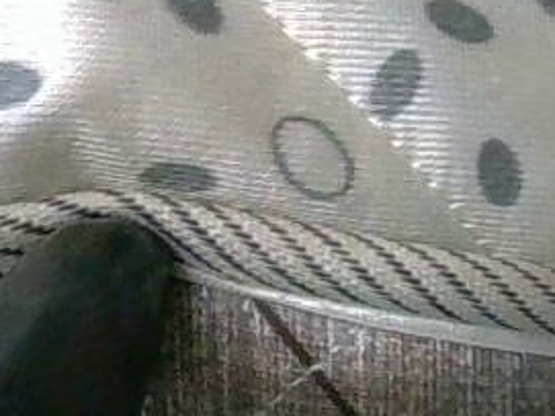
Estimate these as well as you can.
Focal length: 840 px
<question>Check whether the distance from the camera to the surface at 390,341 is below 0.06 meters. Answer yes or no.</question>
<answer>no</answer>
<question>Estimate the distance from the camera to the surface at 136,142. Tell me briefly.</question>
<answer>Roughly 0.099 meters.</answer>
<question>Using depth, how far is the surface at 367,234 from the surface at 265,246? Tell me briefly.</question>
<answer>Just about 0.012 meters.</answer>
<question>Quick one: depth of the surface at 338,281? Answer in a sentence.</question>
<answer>It's about 0.099 meters away.</answer>
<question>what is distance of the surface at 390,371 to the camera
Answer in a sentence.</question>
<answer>The surface at 390,371 sits about 0.101 meters away.</answer>
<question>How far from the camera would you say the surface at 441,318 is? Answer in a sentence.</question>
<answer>I'd say 0.100 meters.</answer>
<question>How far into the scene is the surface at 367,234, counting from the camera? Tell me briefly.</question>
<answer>Roughly 0.098 meters from the viewpoint.</answer>
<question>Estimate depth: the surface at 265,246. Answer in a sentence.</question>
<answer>The depth is 0.098 meters.</answer>
